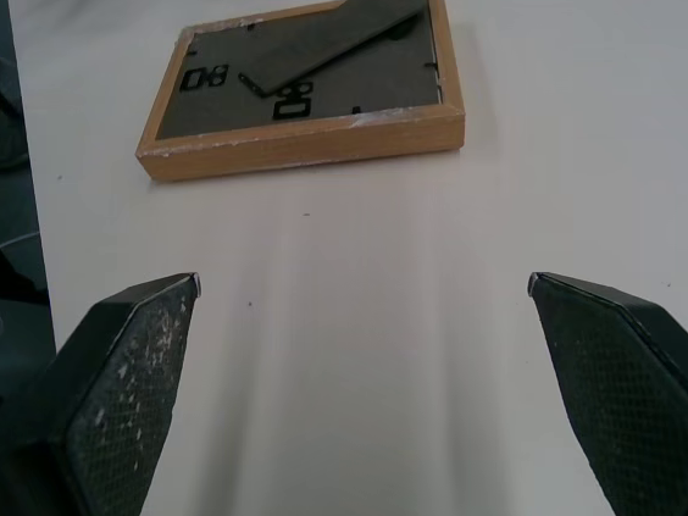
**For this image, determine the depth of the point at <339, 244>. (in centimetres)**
about 21.2 cm

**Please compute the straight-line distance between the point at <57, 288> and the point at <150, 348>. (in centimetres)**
about 18.0 cm

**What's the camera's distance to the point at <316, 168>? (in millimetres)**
about 239 mm

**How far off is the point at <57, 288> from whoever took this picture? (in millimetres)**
about 223 mm

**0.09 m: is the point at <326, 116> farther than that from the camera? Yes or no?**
yes

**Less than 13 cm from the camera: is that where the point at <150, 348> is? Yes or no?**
yes

